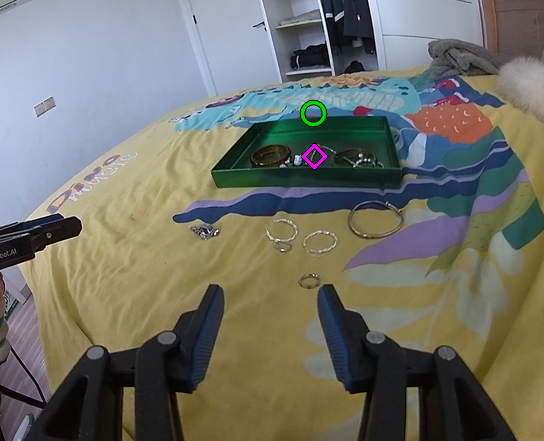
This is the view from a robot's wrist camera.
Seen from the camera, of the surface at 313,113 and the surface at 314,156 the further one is the surface at 313,113.
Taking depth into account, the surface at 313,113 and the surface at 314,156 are 24 centimetres apart.
